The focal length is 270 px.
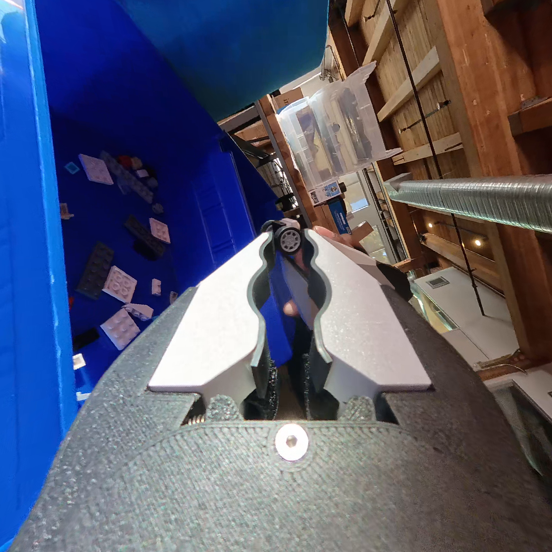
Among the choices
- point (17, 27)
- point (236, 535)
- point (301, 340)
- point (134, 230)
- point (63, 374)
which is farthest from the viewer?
point (301, 340)

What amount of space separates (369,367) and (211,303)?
5.1 cm

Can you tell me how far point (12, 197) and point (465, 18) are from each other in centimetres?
408.1

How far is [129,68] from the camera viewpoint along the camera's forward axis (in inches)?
8.95

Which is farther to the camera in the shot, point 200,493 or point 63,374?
point 63,374

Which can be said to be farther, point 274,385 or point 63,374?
point 274,385

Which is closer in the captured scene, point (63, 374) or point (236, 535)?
point (236, 535)

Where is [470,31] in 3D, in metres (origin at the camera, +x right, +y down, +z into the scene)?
(2.012, -2.523, 2.516)

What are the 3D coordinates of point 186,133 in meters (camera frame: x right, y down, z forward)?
(-0.101, -0.164, 0.305)

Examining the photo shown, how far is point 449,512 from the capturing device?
0.140 ft

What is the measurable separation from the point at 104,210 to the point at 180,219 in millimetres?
83

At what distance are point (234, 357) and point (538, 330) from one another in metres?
4.91

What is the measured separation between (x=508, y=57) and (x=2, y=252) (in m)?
4.17

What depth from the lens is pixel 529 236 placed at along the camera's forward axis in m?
3.06

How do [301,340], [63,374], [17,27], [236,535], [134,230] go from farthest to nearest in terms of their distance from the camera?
[301,340], [134,230], [17,27], [63,374], [236,535]

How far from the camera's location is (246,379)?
7.3cm

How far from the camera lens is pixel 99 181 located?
0.25 m

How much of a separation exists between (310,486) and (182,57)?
0.32m

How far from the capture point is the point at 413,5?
3886mm

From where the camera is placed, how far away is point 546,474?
318.6 cm

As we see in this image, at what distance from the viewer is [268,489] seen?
4.7 cm

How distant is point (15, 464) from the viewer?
8.5 cm

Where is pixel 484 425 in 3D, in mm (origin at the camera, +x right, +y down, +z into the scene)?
(44, 31, 56)
